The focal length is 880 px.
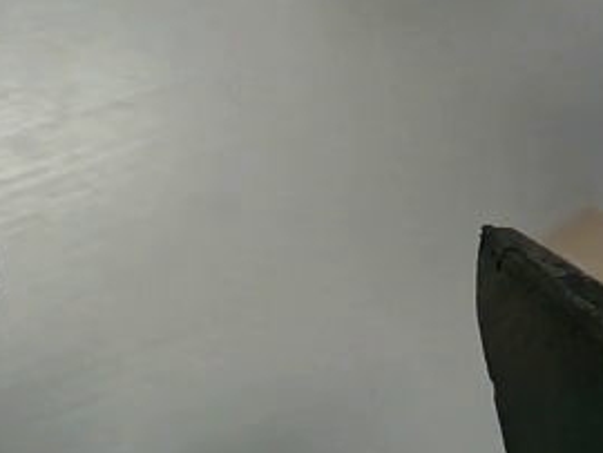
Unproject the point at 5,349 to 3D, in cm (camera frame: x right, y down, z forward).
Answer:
(-8.9, 3.7, 26.2)

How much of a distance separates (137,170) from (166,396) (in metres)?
0.072

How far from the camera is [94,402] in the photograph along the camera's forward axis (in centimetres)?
26.9

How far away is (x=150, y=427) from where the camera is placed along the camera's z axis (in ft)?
0.898

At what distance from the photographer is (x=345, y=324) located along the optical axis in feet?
0.983

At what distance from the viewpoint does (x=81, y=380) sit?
0.269 m

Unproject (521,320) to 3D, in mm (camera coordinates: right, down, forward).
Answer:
(31, 13, 125)

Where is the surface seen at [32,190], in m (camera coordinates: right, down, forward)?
(-0.084, -0.011, 0.270)

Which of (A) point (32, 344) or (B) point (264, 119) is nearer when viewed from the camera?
(A) point (32, 344)

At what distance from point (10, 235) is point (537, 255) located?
0.610 feet

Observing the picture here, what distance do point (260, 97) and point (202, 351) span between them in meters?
0.088

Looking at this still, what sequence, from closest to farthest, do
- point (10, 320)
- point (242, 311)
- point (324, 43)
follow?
1. point (10, 320)
2. point (242, 311)
3. point (324, 43)

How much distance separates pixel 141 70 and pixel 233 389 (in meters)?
0.108

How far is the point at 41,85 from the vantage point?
275 mm

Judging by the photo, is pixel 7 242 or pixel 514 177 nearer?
pixel 7 242

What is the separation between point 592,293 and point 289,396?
188mm

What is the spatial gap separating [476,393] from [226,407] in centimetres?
8.9

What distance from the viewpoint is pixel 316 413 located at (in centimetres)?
29.2

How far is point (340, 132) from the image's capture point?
0.308 meters

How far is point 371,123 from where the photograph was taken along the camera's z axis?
312 millimetres

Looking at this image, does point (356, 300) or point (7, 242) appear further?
point (356, 300)

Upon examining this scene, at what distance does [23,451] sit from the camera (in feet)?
0.855

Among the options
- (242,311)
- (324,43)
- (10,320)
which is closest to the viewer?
(10,320)
